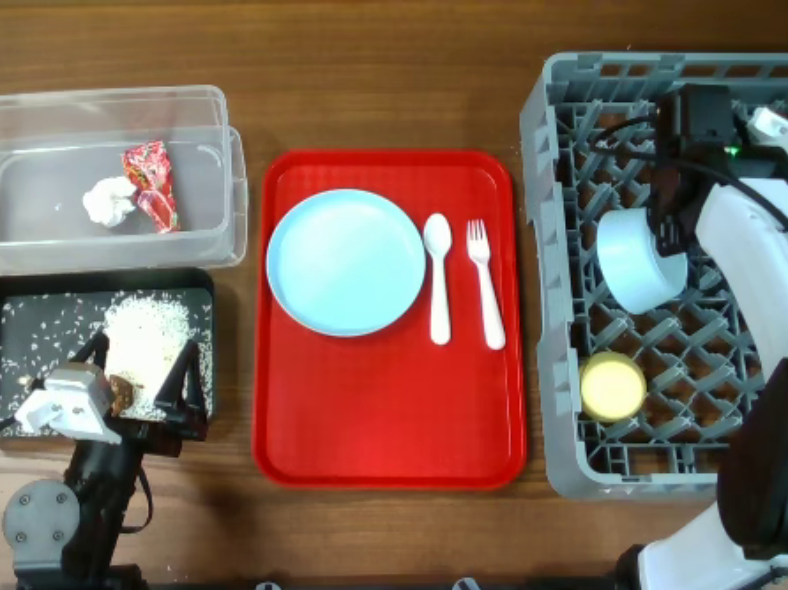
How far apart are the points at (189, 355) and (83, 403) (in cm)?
9.8
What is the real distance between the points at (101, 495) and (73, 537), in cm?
8.2
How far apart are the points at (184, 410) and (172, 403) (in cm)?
1.4
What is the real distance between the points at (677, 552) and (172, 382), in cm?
43.0
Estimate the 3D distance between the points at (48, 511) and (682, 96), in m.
0.61
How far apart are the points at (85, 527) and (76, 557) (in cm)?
2.6
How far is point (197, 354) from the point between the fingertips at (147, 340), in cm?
5.2
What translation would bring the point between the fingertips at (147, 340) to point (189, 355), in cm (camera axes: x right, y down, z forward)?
4.5, 1.3, -3.0
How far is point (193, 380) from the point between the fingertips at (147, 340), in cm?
6.2
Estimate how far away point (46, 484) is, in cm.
59.5
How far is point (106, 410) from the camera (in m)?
0.69
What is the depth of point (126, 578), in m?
0.66
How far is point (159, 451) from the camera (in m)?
0.70
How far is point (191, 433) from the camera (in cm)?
70.9
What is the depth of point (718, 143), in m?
0.66
